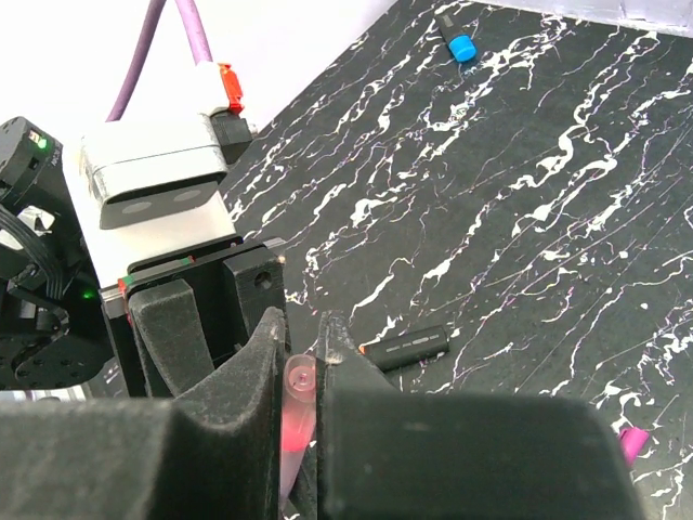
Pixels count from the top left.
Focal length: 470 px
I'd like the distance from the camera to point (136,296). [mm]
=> 169 mm
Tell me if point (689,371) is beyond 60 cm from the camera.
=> no
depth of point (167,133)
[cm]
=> 15.3 cm
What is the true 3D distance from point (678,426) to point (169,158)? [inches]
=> 14.2 in
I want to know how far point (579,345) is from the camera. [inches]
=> 14.7 in
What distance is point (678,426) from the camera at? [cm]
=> 32.2 cm
